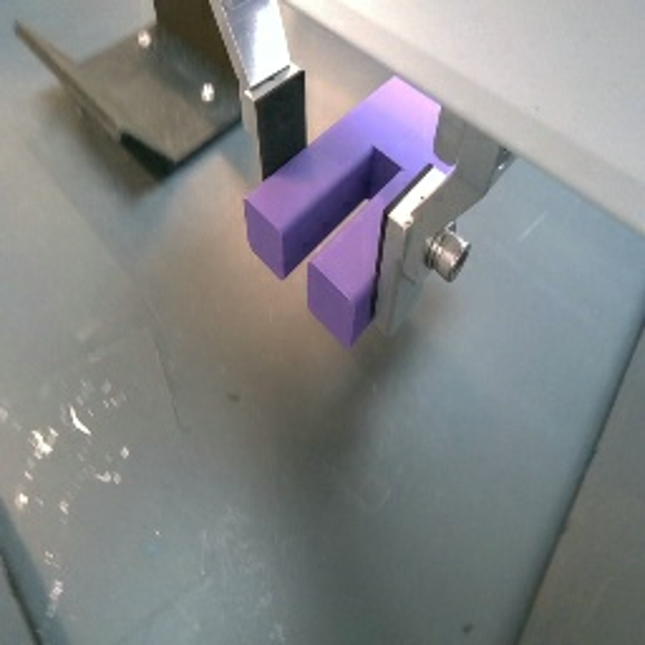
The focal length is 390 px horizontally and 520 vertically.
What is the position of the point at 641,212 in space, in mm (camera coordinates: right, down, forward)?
(48, -12, 58)

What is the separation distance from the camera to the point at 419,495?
0.167 meters

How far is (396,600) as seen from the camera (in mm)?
149

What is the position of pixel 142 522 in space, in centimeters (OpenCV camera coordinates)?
(-7.0, 6.1, 15.8)

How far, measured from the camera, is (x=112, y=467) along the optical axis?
0.546 ft

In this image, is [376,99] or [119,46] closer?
[376,99]

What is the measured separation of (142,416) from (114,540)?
0.040 m

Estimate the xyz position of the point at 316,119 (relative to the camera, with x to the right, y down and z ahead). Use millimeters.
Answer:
(1, -108, 278)

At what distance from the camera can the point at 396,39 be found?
2.99 inches

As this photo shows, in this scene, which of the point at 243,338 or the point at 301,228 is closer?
the point at 301,228

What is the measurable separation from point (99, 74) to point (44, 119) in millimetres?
45

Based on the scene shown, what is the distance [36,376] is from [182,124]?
0.146 meters

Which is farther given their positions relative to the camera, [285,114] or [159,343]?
[159,343]

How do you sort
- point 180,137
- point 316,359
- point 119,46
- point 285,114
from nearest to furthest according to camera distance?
point 285,114, point 316,359, point 180,137, point 119,46

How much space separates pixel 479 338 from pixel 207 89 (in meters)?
0.212

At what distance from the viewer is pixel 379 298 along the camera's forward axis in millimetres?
130

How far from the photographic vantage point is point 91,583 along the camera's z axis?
0.147 meters

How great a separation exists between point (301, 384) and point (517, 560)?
0.106 m

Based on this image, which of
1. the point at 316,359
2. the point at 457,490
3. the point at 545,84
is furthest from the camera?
the point at 316,359

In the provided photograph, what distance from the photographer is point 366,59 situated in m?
0.317

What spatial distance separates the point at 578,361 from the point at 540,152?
0.558 feet

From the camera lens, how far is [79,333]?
0.638 ft

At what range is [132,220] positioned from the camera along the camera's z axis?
0.229 m
